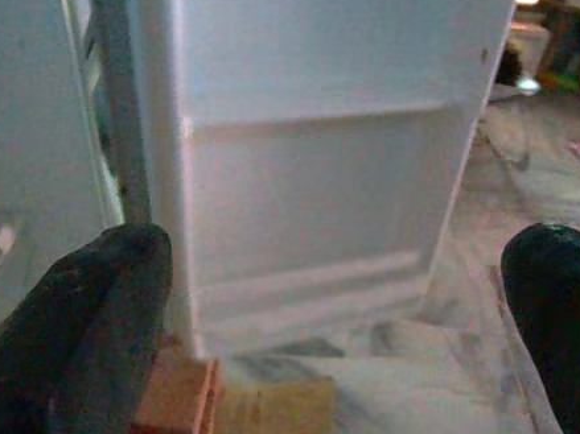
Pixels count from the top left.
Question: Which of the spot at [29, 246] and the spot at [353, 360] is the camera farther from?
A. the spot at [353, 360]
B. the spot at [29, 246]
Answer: A

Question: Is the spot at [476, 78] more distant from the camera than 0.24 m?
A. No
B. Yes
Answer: B

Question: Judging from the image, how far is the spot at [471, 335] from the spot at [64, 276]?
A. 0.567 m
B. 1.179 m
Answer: B

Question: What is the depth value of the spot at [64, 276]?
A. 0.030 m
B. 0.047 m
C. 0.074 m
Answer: C

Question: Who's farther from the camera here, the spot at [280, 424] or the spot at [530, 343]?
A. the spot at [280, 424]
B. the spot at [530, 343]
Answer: A

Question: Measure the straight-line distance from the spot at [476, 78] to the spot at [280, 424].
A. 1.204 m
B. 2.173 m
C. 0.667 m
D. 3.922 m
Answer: C

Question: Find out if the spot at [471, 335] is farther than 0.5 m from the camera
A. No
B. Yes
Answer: B

